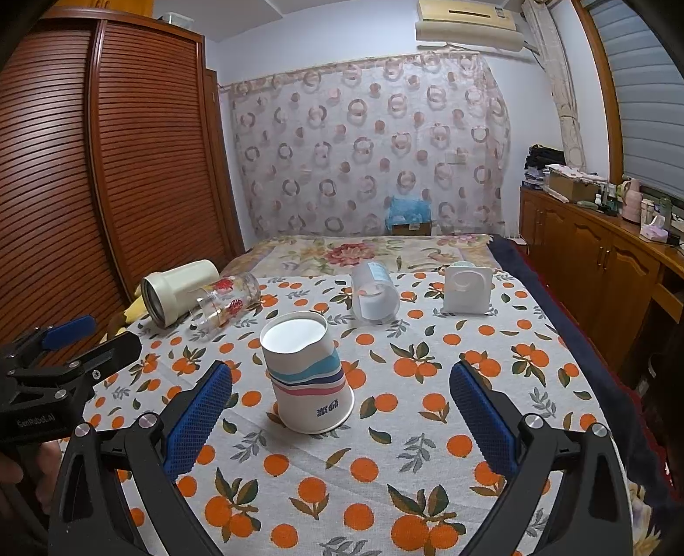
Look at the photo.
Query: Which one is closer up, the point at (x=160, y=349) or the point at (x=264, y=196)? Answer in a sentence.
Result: The point at (x=160, y=349) is closer.
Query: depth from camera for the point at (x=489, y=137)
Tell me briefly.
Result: Around 1678 mm.
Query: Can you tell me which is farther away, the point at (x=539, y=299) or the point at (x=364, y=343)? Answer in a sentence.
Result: The point at (x=539, y=299) is farther.
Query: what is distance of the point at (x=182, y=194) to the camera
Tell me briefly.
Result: 1076 mm, roughly.
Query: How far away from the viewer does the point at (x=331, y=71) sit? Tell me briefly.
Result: Close to 1721 mm.
